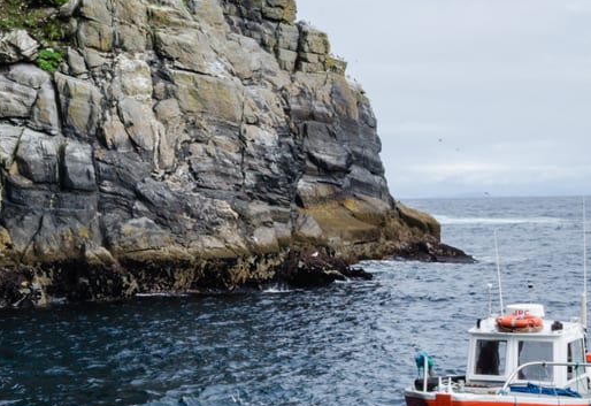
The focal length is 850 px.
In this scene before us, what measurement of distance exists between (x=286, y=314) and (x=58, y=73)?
16.1 metres

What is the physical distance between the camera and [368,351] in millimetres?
31676

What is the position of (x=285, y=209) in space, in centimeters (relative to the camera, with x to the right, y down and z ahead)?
(-60, 39, 4915)

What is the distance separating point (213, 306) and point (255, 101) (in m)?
14.9

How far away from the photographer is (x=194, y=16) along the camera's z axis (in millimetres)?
51171

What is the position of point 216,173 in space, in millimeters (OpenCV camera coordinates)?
(-4237, -1603, 45399)

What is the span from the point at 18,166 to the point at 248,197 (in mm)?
13297

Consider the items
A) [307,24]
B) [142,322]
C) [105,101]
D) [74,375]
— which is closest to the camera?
[74,375]

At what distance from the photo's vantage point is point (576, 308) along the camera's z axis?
44.1m

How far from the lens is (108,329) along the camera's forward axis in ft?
109

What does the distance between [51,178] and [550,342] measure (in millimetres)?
26684

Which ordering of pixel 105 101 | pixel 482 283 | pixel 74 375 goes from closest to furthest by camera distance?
pixel 74 375 → pixel 105 101 → pixel 482 283

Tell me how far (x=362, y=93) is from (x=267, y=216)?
22.5m

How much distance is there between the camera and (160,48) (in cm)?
4546

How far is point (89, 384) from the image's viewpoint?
24961 millimetres

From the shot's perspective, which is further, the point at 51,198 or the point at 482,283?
the point at 482,283

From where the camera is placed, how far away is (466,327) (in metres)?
37.1

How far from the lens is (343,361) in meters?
29.8

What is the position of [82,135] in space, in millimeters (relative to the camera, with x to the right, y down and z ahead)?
(-10334, -3288, 40596)

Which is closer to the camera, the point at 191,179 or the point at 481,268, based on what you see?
the point at 191,179

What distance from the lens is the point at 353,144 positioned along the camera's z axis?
6222 cm

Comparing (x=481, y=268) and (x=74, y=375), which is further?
(x=481, y=268)

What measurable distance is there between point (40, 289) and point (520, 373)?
1009 inches
